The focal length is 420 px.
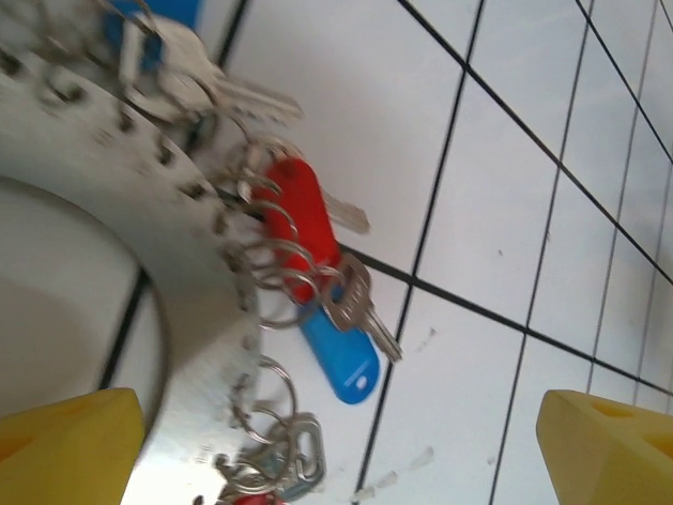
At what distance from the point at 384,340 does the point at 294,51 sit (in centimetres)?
10.7

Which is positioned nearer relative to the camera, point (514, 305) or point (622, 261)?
point (514, 305)

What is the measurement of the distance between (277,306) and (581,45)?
10.11 inches

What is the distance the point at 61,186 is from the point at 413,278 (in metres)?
0.12

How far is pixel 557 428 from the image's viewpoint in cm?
8.7

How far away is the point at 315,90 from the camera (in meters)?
0.14

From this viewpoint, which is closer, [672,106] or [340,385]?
[340,385]

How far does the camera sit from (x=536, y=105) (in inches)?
9.03

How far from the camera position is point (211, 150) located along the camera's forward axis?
0.388 ft

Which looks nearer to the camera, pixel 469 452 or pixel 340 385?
pixel 340 385

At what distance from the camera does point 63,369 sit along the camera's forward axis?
0.10 metres

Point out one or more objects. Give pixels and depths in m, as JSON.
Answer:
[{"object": "silver key", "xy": [351, 307], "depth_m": 0.145}, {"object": "red tag", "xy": [299, 227], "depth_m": 0.128}, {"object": "blue tag", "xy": [340, 360], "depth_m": 0.145}]

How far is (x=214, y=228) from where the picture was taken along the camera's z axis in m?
0.12

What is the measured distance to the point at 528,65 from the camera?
0.22 meters

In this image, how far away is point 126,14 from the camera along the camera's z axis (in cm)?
10.1

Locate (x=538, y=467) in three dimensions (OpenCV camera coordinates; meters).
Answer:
(0.120, 0.127, 0.248)

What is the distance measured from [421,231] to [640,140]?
0.27 metres

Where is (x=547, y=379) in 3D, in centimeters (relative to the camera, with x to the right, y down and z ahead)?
(12.5, 7.5, 25.0)
